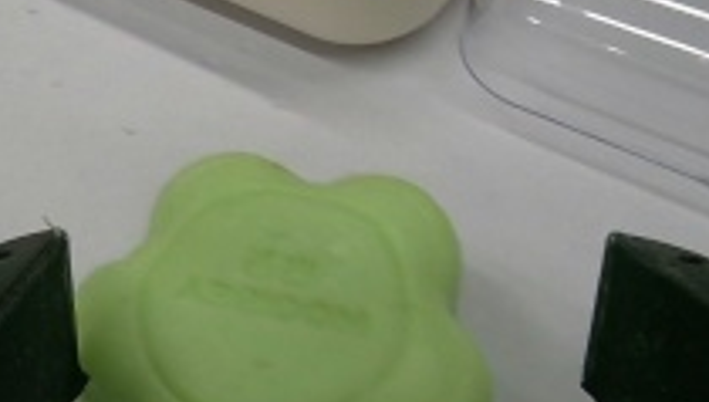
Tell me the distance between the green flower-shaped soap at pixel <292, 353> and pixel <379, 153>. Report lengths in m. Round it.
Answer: 0.07 metres or so.
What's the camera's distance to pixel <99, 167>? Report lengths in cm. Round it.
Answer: 16 centimetres.
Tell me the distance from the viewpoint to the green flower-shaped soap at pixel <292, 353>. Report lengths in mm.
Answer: I'd estimate 99 millimetres.
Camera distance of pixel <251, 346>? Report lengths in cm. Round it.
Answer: Somewhere near 10 centimetres.
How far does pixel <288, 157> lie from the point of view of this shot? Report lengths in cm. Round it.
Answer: The camera is 16 centimetres from pixel <288, 157>.
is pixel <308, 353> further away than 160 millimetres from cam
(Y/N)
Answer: N.
